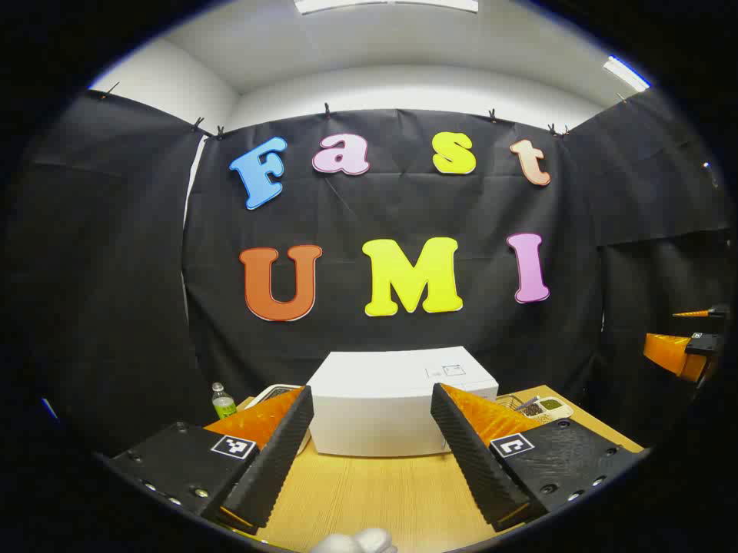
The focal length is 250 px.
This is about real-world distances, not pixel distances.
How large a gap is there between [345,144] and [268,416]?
3.207 feet

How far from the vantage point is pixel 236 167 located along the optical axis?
0.80 meters

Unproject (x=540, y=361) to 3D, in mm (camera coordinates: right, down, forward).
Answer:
(662, 373, 729)

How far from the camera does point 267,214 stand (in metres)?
0.80

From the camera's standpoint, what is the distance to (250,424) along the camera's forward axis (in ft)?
0.28

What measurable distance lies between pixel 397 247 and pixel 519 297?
1.588ft

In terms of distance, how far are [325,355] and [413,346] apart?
0.30m

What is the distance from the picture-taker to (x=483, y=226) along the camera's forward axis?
2.644 feet

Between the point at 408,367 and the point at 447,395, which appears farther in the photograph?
the point at 408,367

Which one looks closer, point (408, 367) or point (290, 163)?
point (408, 367)

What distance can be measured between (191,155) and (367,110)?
77.9 cm

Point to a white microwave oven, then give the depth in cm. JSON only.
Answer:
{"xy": [387, 403], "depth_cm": 38.7}

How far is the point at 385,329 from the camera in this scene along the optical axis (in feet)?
2.59

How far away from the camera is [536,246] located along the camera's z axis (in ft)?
2.48

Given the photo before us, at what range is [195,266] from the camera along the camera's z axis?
2.448ft

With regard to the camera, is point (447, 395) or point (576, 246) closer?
point (447, 395)

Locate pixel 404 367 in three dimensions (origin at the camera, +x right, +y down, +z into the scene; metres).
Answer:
(0.079, 0.232, 0.513)

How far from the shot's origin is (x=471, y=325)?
30.50 inches

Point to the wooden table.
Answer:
(387, 491)
